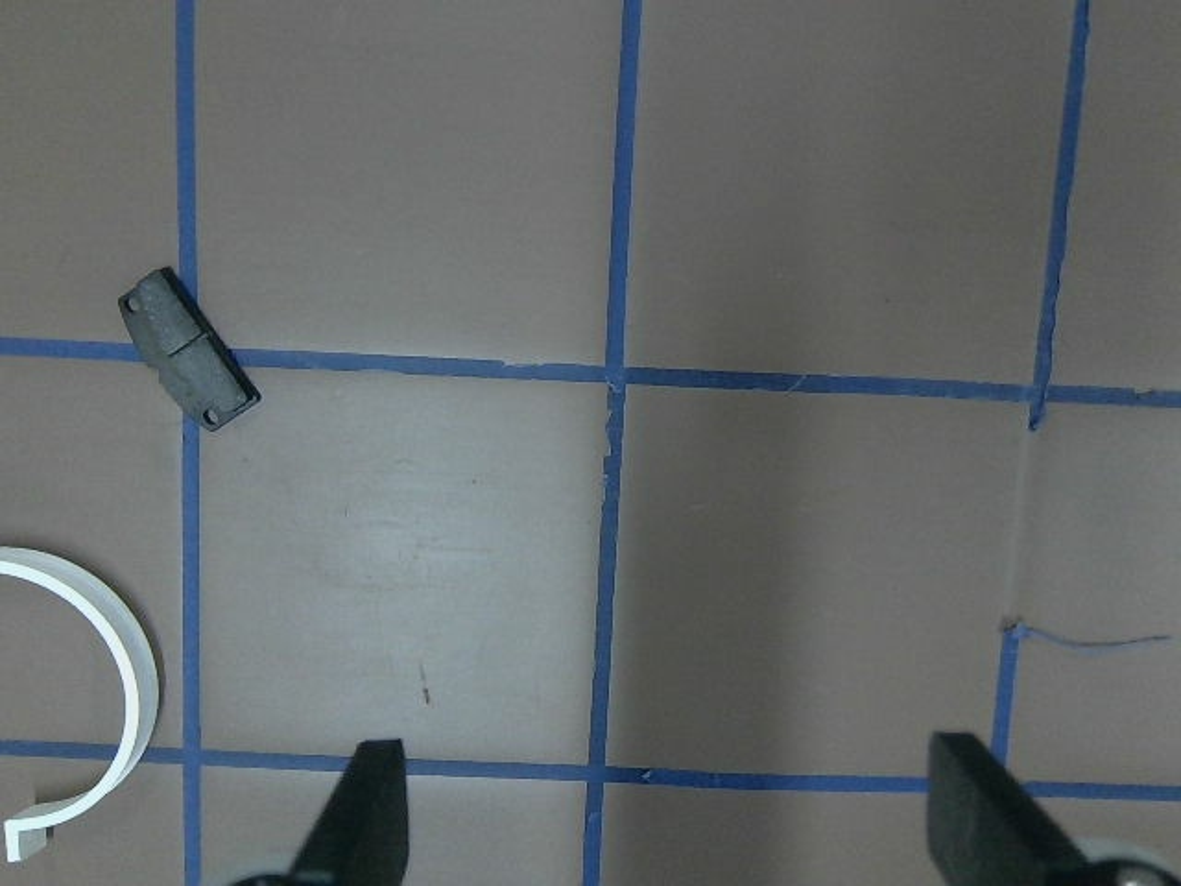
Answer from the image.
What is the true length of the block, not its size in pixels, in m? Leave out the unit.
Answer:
0.089
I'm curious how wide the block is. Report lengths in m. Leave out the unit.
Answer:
0.041
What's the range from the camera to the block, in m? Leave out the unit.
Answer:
0.471
